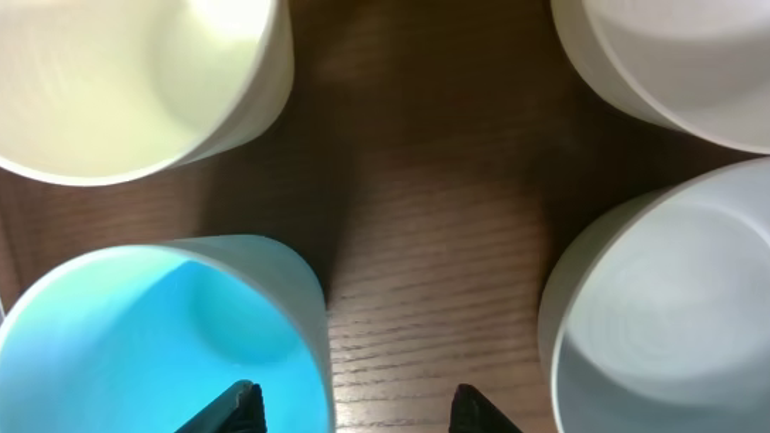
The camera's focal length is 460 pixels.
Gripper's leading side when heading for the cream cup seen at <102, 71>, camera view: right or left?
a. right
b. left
b
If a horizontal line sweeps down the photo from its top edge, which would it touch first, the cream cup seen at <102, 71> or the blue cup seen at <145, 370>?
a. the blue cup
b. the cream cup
b
